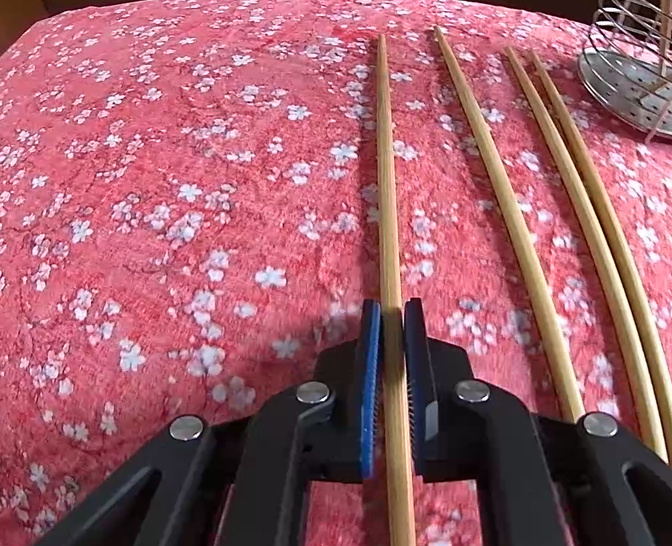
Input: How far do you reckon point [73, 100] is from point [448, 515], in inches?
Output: Estimated: 11.0 in.
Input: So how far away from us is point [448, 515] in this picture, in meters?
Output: That's 0.102 m.
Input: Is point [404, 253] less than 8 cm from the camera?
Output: no
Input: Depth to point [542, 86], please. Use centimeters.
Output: I'd estimate 19.5 cm.
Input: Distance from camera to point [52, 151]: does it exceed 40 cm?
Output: no
